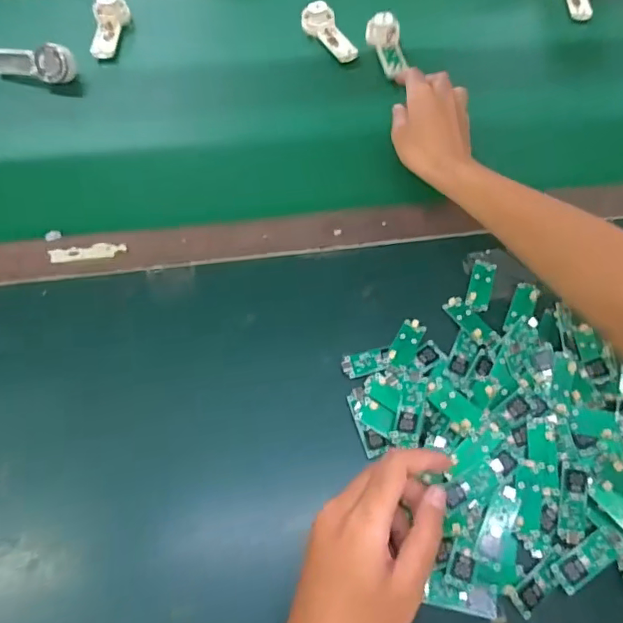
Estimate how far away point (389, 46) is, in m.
0.58
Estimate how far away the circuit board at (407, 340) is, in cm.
41.7
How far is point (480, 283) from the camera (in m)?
0.45
